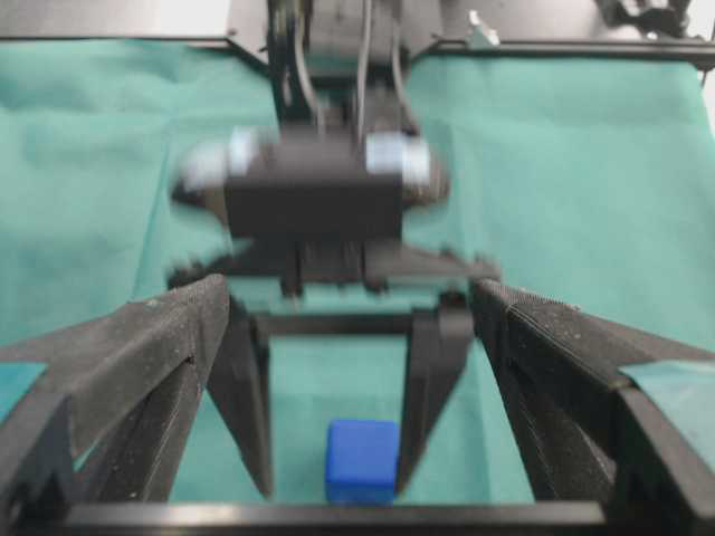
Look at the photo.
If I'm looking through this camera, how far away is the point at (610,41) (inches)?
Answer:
Roughly 26.3 in from the viewpoint.
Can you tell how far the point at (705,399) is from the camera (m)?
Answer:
About 0.091 m from the camera.
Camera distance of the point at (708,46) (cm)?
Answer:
The depth is 66.9 cm.
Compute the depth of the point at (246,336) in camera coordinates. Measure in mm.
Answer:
253 mm, roughly.
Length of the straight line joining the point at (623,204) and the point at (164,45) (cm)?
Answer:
Estimated: 42.7 cm.
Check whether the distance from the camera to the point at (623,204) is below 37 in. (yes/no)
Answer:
yes
